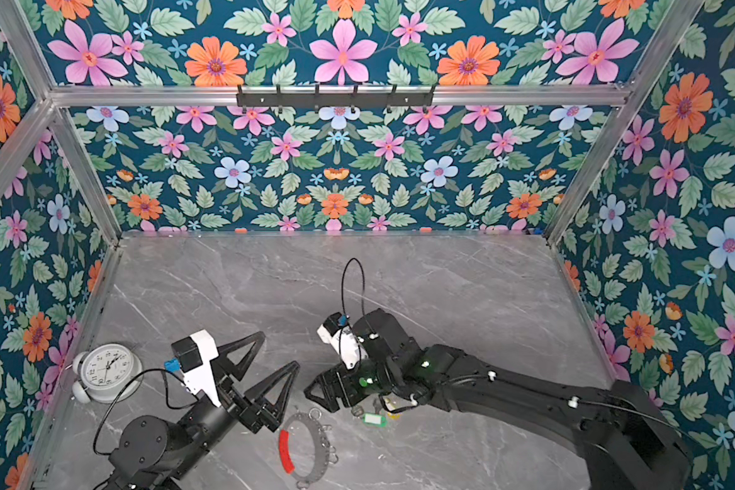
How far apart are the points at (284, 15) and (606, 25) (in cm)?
60.1
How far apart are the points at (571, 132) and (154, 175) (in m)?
0.97
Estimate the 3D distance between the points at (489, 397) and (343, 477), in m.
0.40
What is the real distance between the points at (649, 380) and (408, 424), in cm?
50.5
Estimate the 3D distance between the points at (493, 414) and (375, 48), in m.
0.70
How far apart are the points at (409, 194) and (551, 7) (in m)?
0.47
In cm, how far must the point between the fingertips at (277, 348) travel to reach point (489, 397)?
27.6
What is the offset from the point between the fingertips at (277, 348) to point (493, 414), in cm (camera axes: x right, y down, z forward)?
27.0, 7.0, -6.7
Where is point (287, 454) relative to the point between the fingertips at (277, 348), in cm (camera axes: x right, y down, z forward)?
0.1, 23.7, 23.7
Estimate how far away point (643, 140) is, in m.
0.94
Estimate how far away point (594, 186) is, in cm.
110.5
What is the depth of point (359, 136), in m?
1.05
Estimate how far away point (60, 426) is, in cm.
92.3
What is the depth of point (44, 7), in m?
0.83
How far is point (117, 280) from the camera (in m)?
1.14
